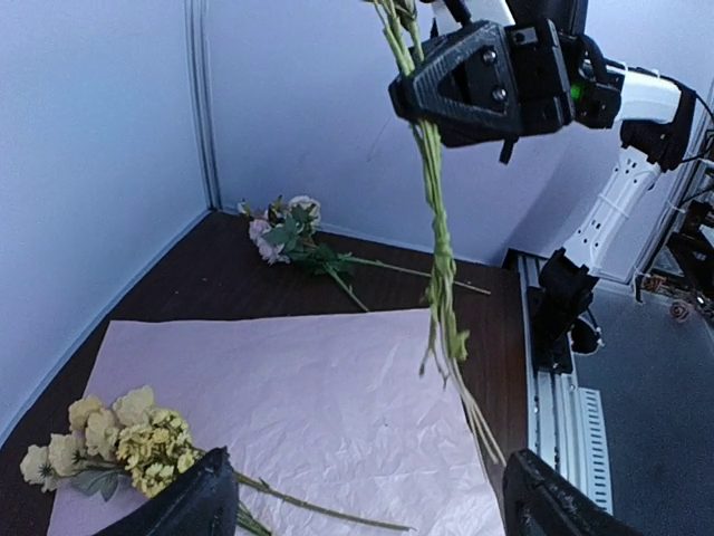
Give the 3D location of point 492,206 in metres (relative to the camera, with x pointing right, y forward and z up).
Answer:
(0.258, 0.730, 0.150)

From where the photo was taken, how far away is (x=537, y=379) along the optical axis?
1.711 ft

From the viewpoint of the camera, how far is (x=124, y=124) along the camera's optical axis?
54.1 cm

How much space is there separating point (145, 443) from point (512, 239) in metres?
0.750

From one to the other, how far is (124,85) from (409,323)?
65.2 cm

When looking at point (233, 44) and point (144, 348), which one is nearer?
point (144, 348)

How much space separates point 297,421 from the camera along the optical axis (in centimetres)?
45.2

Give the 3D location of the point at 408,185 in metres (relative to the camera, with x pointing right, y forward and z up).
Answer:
(0.087, 0.746, 0.190)

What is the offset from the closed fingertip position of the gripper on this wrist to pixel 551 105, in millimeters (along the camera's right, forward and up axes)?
(99, 78, 146)

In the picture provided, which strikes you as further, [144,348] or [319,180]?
[319,180]

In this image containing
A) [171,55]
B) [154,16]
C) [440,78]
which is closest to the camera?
[440,78]

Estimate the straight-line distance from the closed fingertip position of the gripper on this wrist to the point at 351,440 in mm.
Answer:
374

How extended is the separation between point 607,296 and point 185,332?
803 mm

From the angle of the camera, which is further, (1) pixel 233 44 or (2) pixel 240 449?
(1) pixel 233 44

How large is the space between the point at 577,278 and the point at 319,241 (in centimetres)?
48.8

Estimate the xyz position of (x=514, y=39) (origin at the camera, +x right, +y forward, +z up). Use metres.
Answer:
(0.084, 0.173, 0.136)

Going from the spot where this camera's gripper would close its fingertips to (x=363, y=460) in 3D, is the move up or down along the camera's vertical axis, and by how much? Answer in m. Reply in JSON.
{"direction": "down", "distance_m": 0.163}

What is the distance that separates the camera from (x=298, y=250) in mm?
674

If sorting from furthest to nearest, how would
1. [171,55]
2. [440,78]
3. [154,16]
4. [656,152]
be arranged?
[171,55], [154,16], [656,152], [440,78]

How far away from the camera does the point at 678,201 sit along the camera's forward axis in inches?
22.34

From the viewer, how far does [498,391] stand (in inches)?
19.90

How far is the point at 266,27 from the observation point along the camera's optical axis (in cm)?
60.4

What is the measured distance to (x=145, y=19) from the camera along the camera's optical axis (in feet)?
1.624

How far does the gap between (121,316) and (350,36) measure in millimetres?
644

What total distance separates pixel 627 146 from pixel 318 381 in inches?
22.08

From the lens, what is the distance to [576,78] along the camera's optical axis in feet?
0.791

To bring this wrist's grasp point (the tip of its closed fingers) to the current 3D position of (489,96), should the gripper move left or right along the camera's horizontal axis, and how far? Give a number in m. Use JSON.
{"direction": "right", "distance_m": 0.064}
